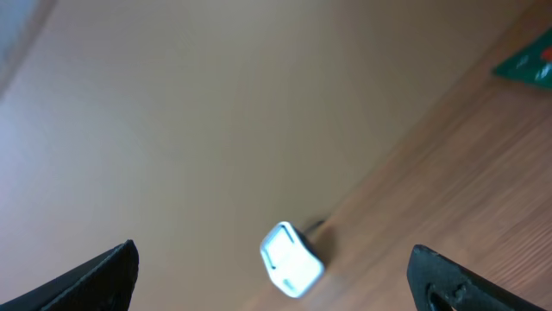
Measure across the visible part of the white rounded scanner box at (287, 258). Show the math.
True size ≈ 14.4 cm
Opposite edges: (265, 236), (313, 284)
Apparent size = √((313 - 265)² + (284 - 236)²) = 68 px
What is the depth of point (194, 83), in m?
0.59
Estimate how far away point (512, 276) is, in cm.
25.3
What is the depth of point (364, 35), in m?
0.56
